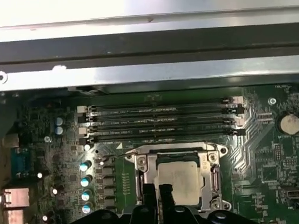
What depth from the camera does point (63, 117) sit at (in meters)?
0.234

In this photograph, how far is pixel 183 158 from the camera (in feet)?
0.760

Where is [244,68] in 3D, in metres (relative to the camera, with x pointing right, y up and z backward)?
(0.035, 0.016, -0.086)

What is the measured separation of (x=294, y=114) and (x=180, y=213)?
7.10 inches

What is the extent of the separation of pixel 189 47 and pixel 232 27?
0.017 m

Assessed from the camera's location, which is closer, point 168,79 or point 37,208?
point 168,79

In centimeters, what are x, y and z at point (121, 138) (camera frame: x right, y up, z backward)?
(-2.8, -2.6, -23.4)

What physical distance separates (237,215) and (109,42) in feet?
0.310

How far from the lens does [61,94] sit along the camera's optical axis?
22.1 centimetres

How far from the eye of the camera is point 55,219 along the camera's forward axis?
23.1 centimetres

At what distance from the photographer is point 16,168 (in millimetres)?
224

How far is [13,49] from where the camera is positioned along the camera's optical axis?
8.4 centimetres

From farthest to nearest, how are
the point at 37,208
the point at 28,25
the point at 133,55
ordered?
the point at 28,25, the point at 37,208, the point at 133,55

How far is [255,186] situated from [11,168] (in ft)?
0.789

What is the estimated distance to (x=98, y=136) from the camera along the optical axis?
232 mm

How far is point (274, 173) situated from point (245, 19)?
0.169 meters

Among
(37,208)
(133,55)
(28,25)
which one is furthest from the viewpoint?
(28,25)

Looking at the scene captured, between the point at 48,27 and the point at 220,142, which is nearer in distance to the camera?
the point at 220,142

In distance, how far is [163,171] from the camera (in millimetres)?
227

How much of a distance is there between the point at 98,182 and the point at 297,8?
28.8 cm

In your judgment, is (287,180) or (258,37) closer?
(258,37)

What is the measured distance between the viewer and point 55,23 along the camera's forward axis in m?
0.259

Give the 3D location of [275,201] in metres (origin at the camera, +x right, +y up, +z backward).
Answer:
(0.125, -0.090, -0.237)
